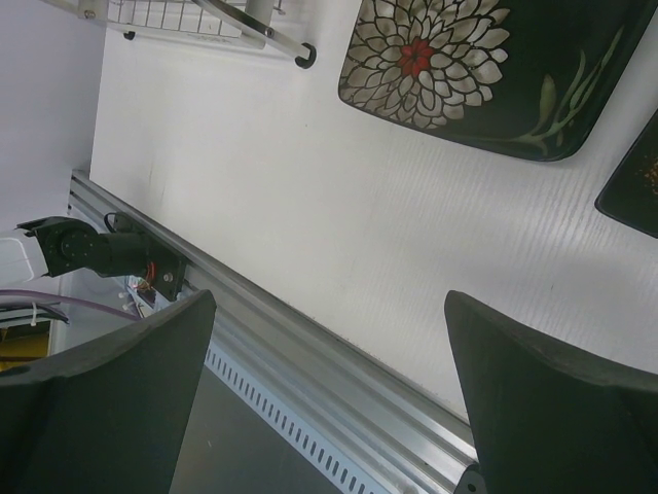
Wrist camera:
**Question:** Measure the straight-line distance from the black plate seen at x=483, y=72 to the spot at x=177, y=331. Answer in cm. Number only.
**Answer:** 27.2

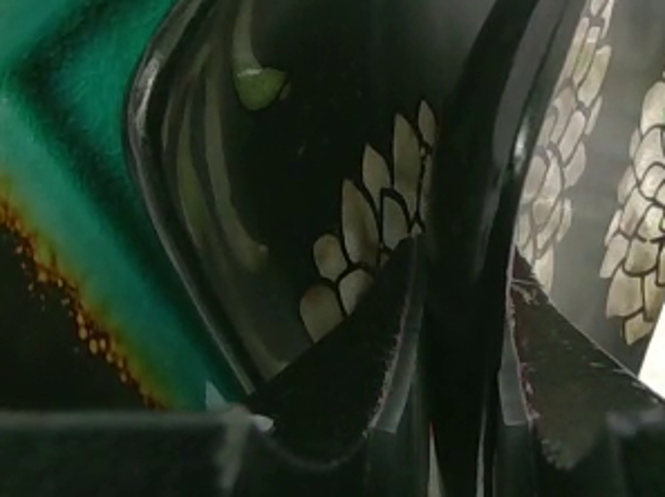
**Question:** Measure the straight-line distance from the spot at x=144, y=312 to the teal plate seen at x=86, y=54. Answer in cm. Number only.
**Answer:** 4.7

